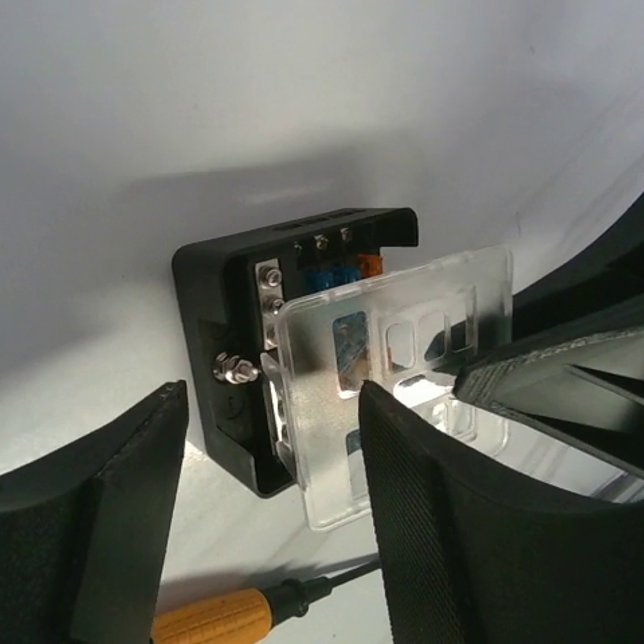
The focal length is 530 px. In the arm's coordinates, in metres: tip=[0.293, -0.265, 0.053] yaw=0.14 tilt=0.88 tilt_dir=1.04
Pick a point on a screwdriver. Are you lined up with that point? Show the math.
Screwdriver: pixel (243, 616)
Going straight down, the gripper lands at: (185, 356)
Error right in the picture ≈ 0.015 m
Error up in the picture ≈ -0.106 m
Picture right, in the arm's axes = (cos(yaw), sin(yaw)) = (cos(0.14), sin(0.14)) = (0.990, 0.140)
Picture up, in the arm's axes = (-sin(yaw), cos(yaw)) = (-0.140, 0.990)
Move = error right * picture right + error up * picture up = 0.015 * (0.990, 0.140) + (-0.106) * (-0.140, 0.990) = (0.030, -0.103) m
New position = tip + move = (0.293, -0.265) + (0.030, -0.103) = (0.323, -0.368) m
Distance to move = sqrt(0.030^2 + (-0.103)^2) = 0.107 m
Lined up (within 0.02 m)? 0.107 >= 0.02, so no
